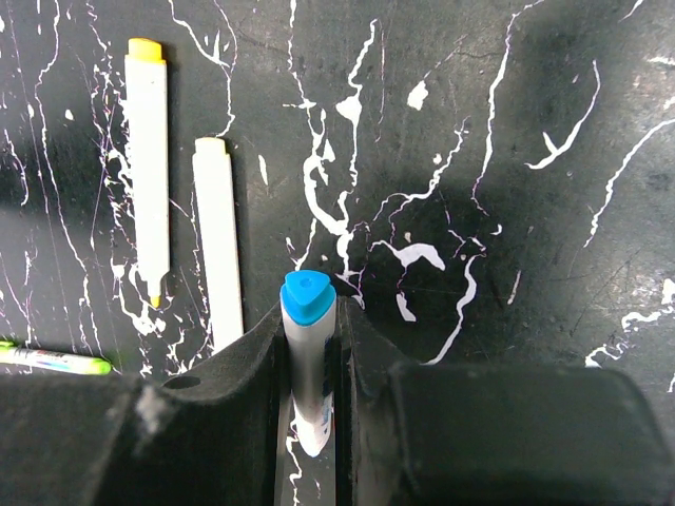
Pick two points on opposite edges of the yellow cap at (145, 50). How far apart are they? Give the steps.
True size ≈ 1.0 cm
Opposite edges: (129, 50), (160, 50)
Size in the image = 160 - 129 = 31 px
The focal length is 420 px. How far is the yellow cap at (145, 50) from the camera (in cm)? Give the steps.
Depth = focal length × true size / size in the image = 420 × 1.0 / 31 = 13.5 cm
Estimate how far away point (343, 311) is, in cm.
12.3
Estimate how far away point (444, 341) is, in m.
0.14
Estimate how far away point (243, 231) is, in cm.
16.1
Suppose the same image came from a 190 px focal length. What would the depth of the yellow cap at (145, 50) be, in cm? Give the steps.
Depth = focal length × true size / size in the image = 190 × 1.0 / 31 = 6.1 cm
